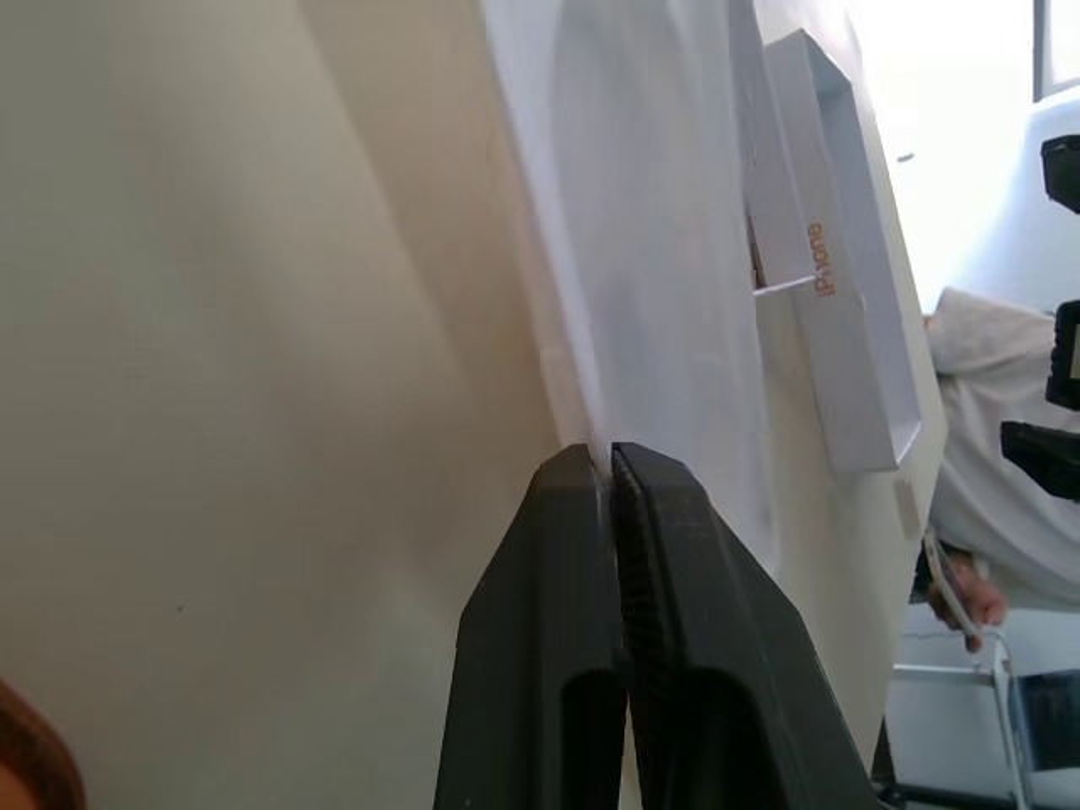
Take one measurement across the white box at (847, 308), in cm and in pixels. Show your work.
Actual size ≈ 21.3 cm
Endpoints: (793, 34), (880, 469)
Size in pixels = √((880 − 793)² + (469 − 34)²) = 444 px
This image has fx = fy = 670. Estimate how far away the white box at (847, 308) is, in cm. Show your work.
Distance from the camera = focal length × actual size / size in pixels = 670 × 21.3 / 444 = 32.1 cm
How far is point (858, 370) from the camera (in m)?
0.322
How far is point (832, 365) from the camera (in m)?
0.325
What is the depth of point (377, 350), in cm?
11.5
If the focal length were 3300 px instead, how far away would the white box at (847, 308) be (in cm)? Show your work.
Distance from the camera = focal length × actual size / size in pixels = 3300 × 21.3 / 444 = 158.3 cm
